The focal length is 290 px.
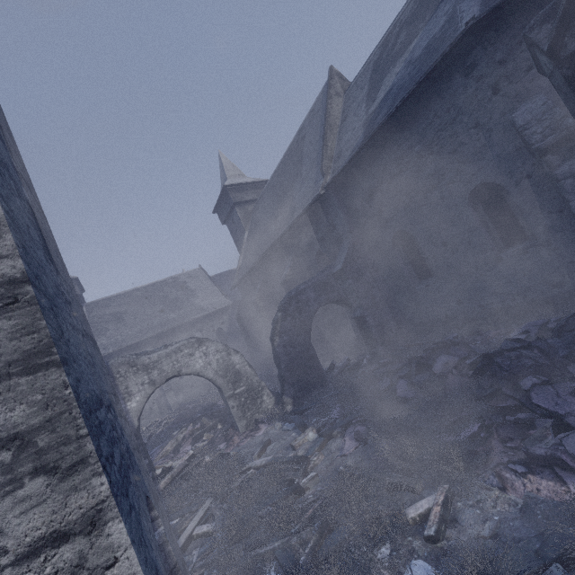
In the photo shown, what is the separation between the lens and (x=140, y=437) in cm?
938

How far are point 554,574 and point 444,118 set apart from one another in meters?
9.21

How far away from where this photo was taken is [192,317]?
28.6 m

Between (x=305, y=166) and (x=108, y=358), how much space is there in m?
22.8

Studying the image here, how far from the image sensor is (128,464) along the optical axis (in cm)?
300

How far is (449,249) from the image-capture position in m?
8.99

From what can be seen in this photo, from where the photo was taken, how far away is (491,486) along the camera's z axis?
11.9 feet

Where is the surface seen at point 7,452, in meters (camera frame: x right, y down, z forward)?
(-1.67, 0.98, 1.71)

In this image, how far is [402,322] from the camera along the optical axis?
1126 cm

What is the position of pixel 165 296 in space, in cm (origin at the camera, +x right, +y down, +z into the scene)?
(-1303, 91, 3078)

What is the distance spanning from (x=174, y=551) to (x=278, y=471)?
7.64 feet

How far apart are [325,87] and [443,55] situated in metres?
9.53

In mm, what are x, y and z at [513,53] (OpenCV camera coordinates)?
(5216, -5403, 6637)

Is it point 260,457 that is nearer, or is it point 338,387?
point 260,457

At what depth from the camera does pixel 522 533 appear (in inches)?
118

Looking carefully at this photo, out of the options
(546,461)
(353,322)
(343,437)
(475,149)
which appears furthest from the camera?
(353,322)

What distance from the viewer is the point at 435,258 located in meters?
9.47

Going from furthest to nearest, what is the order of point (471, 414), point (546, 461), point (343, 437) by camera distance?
point (343, 437)
point (471, 414)
point (546, 461)

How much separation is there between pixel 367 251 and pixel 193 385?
2229 centimetres

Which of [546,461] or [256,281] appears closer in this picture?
[546,461]

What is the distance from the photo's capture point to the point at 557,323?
5.86 m

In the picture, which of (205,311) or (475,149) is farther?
(205,311)

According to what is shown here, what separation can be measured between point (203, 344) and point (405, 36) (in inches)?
508
